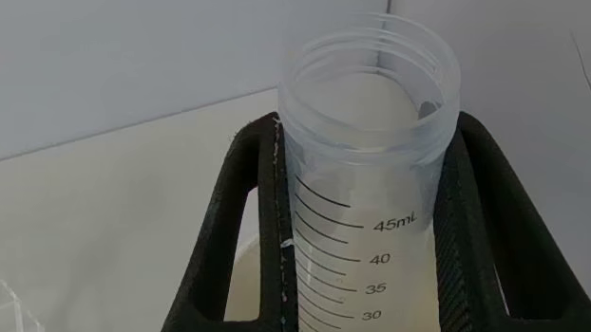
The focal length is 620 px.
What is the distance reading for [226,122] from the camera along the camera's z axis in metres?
0.32

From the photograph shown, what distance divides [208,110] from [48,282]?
0.377 ft

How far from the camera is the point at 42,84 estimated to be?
278 mm

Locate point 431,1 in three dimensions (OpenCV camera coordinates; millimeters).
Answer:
(61, -74, 276)

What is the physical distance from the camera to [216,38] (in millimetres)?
293

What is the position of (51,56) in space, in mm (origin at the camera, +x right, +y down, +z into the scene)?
(-105, -47, 268)

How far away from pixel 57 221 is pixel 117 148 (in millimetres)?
47

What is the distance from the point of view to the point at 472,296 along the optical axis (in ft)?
0.28

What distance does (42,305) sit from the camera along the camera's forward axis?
0.26m

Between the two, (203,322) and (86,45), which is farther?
(86,45)

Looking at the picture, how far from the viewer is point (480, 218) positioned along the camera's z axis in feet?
0.33

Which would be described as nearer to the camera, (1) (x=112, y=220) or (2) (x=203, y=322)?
(2) (x=203, y=322)

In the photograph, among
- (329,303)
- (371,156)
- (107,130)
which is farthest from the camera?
(107,130)

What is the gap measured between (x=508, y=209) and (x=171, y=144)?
0.23m

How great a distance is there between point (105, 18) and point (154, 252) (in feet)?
0.34

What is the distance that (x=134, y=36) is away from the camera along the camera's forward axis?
0.904 feet

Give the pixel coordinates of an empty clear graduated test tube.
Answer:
[360, 255]

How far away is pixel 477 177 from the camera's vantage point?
0.12m
